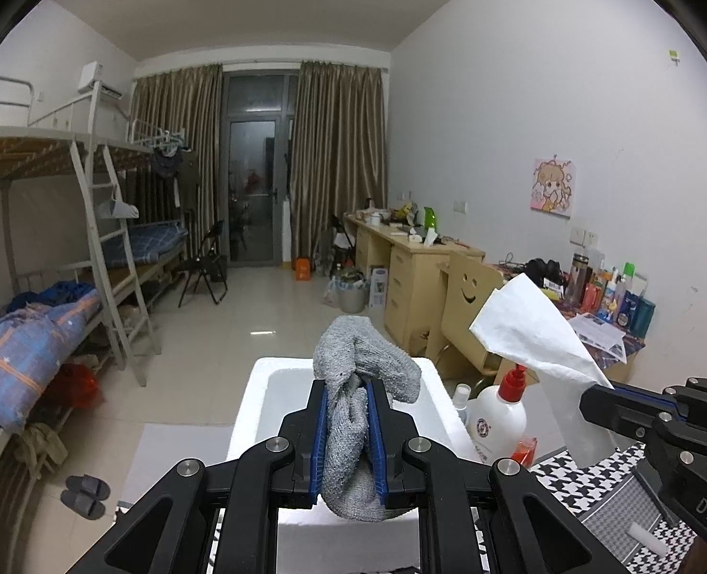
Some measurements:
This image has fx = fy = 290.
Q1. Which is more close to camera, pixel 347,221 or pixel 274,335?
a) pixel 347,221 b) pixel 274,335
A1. b) pixel 274,335

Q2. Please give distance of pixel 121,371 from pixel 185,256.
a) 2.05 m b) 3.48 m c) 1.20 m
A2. a) 2.05 m

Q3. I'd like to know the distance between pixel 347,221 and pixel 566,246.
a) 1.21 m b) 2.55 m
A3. b) 2.55 m

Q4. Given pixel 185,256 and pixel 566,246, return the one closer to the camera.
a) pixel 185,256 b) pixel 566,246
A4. b) pixel 566,246

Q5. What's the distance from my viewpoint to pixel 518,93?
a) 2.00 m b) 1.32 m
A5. b) 1.32 m

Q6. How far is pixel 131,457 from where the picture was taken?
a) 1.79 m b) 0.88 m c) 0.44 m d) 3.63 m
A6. b) 0.88 m

